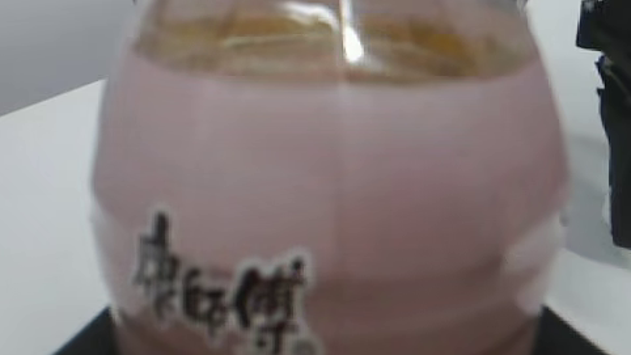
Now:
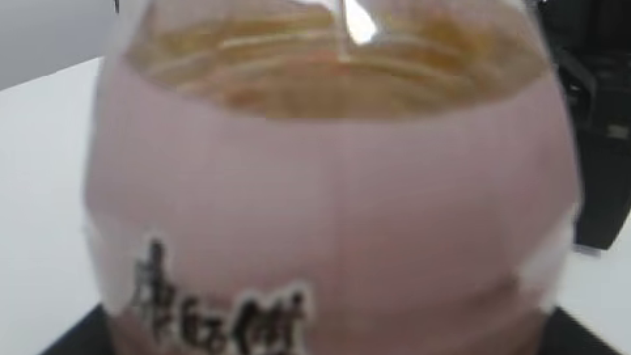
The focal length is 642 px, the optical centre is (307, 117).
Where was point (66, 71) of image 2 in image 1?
[85, 92]
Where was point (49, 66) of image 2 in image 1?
[68, 83]
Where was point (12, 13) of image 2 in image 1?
[32, 31]
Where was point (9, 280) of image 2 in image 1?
[26, 324]
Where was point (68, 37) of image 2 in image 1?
[88, 54]
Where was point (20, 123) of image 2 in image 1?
[38, 149]
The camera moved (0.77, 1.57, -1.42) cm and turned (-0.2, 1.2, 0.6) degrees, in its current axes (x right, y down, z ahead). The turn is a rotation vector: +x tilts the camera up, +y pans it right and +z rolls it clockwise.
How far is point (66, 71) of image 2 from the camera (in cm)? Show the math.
Match in image 1: (85, 92)
Lens distortion: small
Corrected for the turn = (85, 92) rotated by (0.2, -1.2, -0.6) degrees = (70, 92)
Disparity in y = 92 - 71 = 21 px
Pixels from centre = 92 - 117 = -25 px
Depth = (focal length × move down - pixels from centre × move ahead) / disparity = (642 × 1.57 - (-25) × (-1.42)) / 21 = (1007.94 - 35.5) / 21 = 972.44 / 21 = 46.3 cm
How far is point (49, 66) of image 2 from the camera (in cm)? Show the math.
Match in image 1: (68, 83)
Lens distortion: small
Corrected for the turn = (68, 83) rotated by (0.2, -1.2, -0.6) degrees = (52, 83)
Disparity in y = 83 - 66 = 17 px
Pixels from centre = 83 - 117 = -34 px
Depth = (focal length × move down - pixels from centre × move ahead) / disparity = (642 × 1.57 - (-34) × (-1.42)) / 17 = (1007.94 - 48.28) / 17 = 959.66 / 17 = 56.5 cm
